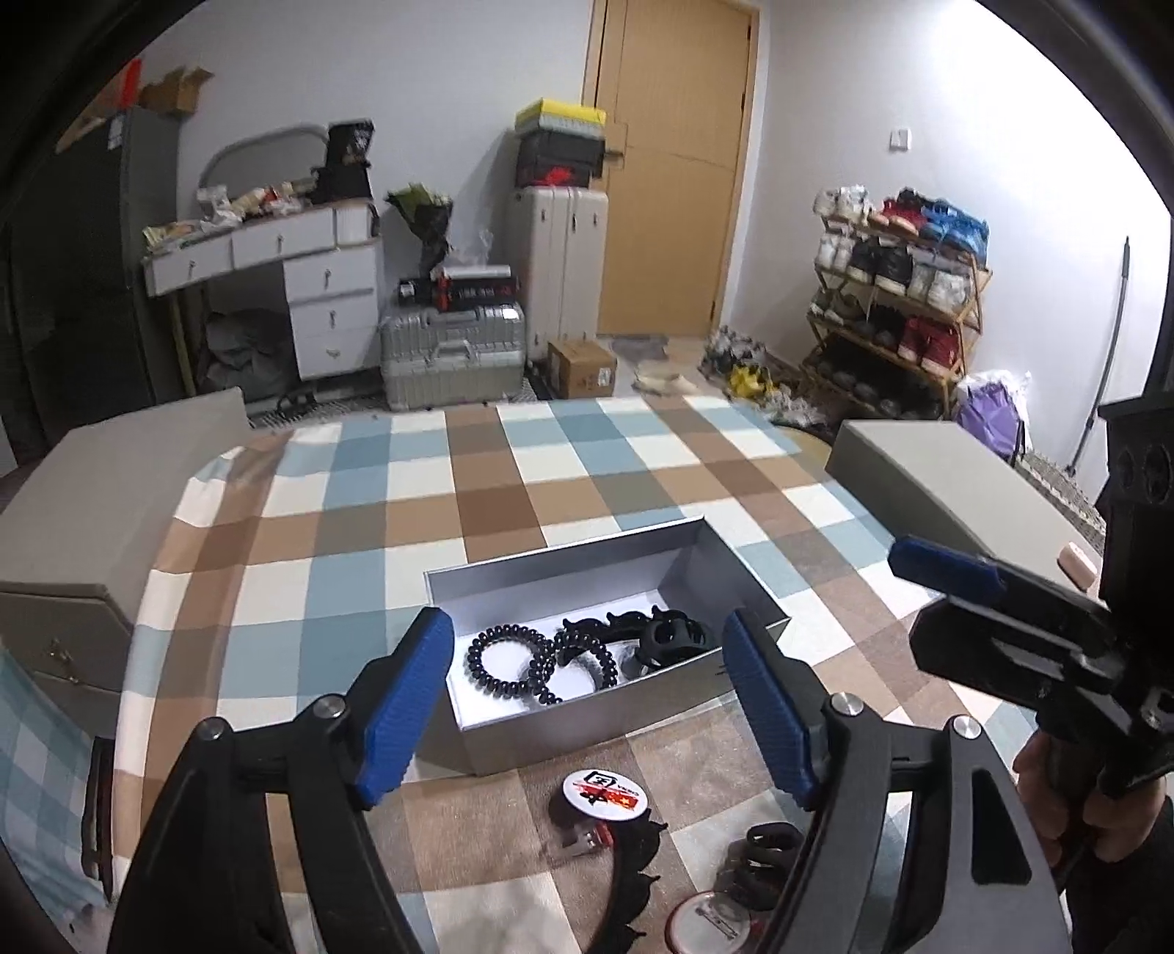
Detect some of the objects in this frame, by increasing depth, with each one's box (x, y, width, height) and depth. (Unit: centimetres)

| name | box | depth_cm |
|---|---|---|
| black coil hair tie | [466, 625, 89, 76] | 24.7 |
| black coil hair tie | [534, 628, 84, 77] | 26.2 |
| gray box | [418, 518, 371, 257] | 31.4 |
| silver suitcase | [380, 305, 146, 105] | 131.4 |
| white suitcase | [506, 187, 102, 173] | 139.4 |
| cardboard box | [548, 341, 69, 58] | 145.2 |

